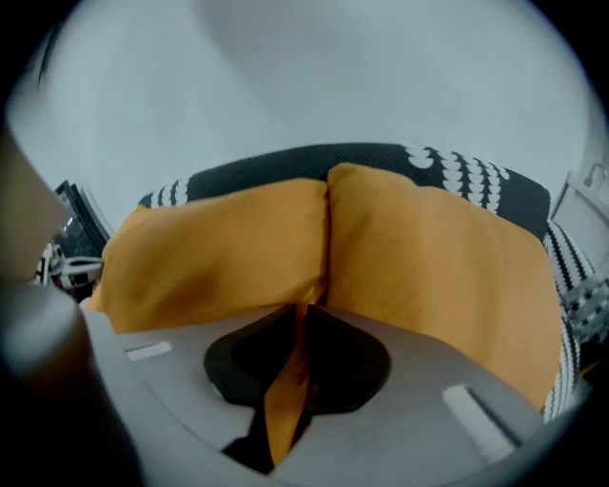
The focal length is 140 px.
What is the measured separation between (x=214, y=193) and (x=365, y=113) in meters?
0.28

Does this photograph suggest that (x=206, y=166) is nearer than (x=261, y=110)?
No

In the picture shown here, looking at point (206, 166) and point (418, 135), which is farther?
point (206, 166)

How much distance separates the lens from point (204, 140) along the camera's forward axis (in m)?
0.23

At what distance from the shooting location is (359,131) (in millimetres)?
202

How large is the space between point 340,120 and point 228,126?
0.674ft

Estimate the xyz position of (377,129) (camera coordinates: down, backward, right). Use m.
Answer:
(-0.193, -0.196, 0.124)

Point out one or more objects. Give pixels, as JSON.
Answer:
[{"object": "black backrest", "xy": [371, 157]}, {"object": "pale wall", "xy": [333, 67]}]

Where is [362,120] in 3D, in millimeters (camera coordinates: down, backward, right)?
(-205, -191, 96)

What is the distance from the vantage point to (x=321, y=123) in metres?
0.20

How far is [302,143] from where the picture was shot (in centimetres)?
22.5

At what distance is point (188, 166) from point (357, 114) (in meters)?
0.36

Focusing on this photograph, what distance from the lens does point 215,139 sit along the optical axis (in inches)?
8.91

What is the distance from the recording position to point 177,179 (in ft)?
0.89

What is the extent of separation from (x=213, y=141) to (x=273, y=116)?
0.13 meters

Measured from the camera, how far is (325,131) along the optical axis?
21.0 cm

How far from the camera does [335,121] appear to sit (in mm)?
198
